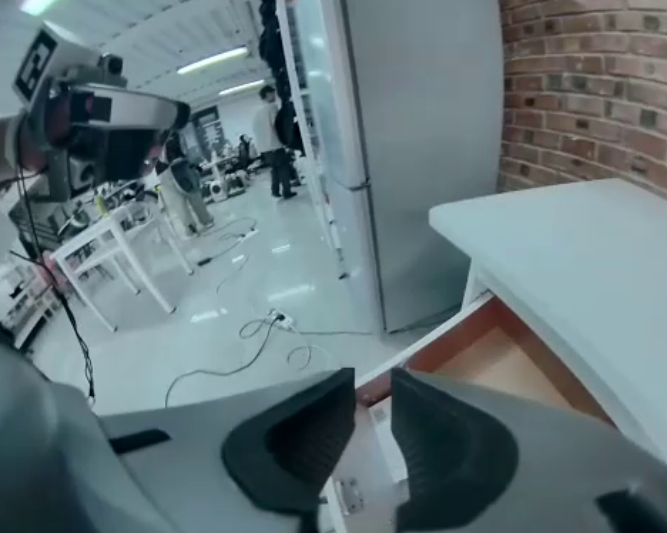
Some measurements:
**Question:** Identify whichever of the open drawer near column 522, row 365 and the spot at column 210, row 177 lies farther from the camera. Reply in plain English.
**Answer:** The more distant is the spot at column 210, row 177.

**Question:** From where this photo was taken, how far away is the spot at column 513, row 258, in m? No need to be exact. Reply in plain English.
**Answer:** That's 0.14 m.

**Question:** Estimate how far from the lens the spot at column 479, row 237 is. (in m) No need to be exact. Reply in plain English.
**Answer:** Looks like 0.17 m.

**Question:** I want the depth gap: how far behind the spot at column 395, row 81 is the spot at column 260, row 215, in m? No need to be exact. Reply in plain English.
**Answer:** It's 2.23 m deeper.

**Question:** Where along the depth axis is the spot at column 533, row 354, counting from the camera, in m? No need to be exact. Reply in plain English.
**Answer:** Its depth is about 0.22 m.

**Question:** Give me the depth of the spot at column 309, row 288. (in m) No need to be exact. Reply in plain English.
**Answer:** Estimated at 1.31 m.

